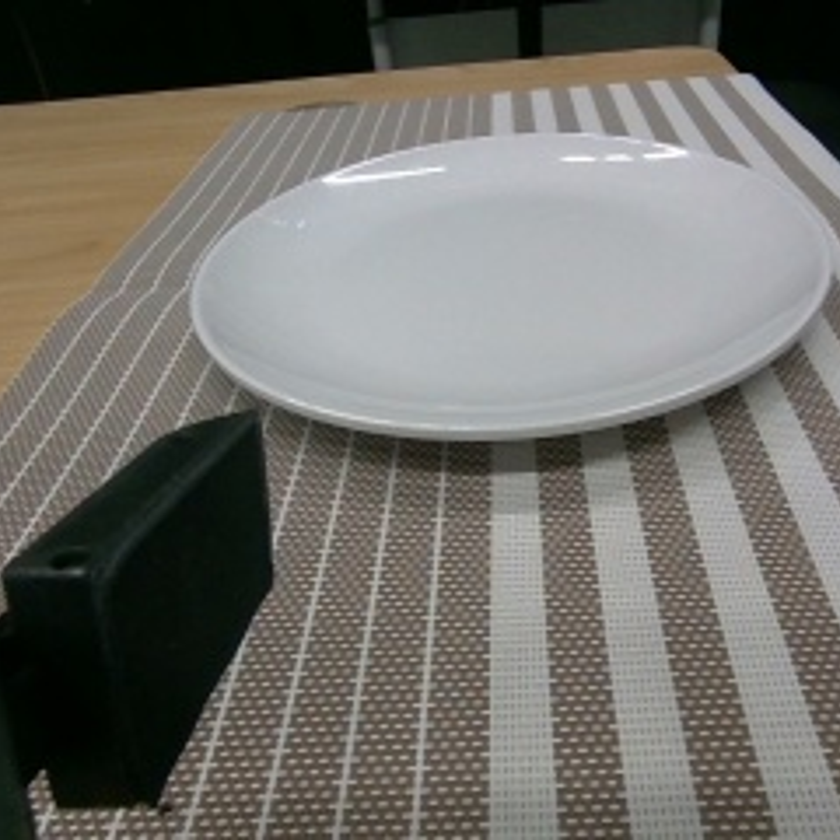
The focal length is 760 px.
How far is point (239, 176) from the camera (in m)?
0.371
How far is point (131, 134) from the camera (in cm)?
44.5
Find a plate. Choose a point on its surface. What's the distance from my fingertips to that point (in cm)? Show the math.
Where the fingertips would meet: at (555, 463), depth ≈ 11.2 cm
Plate: at (509, 278), depth ≈ 25.6 cm
Forward = object depth - fingertip depth = 25.6 - 11.2 = 14.4 cm
Right of the fingertips ≈ -0.4 cm
Down from the fingertips ≈ -5.4 cm
Total distance = √(forward² + right² + down²) = √(14.4² + (-0.4)² + (-5.4)²) = 15.4 cm
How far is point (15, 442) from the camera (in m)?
0.215
